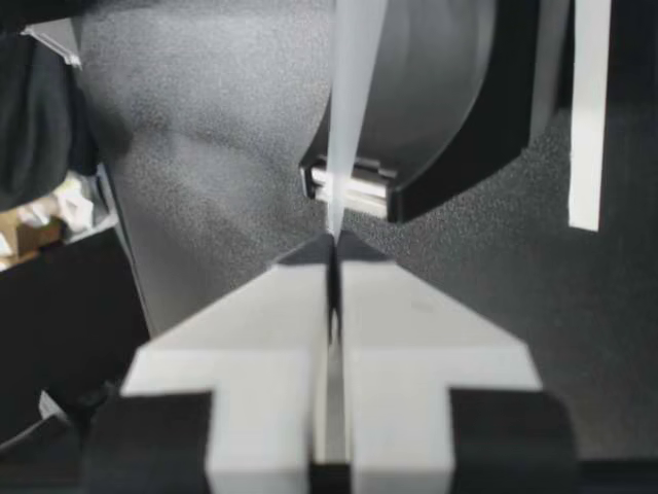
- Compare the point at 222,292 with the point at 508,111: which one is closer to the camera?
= point at 508,111
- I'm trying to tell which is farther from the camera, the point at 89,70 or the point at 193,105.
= point at 89,70
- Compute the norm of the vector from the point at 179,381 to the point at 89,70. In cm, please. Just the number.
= 35.8
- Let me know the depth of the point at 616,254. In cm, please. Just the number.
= 18.6
